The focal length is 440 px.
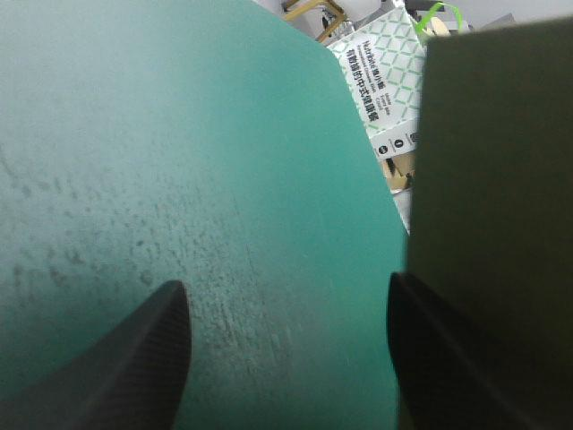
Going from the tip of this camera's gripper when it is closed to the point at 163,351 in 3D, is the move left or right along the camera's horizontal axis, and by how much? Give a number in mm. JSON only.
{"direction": "left", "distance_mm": 27}

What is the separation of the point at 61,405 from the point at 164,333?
33 millimetres

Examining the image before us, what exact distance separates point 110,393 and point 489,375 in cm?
6.0

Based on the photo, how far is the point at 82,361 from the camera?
0.261 feet

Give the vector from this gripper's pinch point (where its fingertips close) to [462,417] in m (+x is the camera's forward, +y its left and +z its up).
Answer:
(-0.045, -0.029, -0.006)

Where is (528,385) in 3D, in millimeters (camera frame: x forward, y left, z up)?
(67, -37, -29)

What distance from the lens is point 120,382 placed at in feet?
0.245

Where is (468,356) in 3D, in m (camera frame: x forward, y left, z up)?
(0.077, -0.032, -0.028)

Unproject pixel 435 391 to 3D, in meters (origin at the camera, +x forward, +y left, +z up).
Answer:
(0.088, -0.030, -0.039)

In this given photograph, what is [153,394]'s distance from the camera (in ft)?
0.300

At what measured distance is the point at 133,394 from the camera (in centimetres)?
8.1

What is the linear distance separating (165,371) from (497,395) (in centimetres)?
6.7

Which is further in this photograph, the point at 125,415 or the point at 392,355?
the point at 392,355

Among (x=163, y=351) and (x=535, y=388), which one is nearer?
(x=535, y=388)

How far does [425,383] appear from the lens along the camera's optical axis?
0.308 ft

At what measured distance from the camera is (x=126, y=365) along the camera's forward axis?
79 mm

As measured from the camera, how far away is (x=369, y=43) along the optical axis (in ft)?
1.851

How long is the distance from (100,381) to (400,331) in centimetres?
6.7

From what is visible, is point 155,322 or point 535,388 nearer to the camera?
point 535,388

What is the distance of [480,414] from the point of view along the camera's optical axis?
0.068 m

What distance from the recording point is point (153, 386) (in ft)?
0.300

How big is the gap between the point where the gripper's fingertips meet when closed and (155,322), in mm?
39

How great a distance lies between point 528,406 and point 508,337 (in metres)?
0.033

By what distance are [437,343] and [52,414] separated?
67 mm
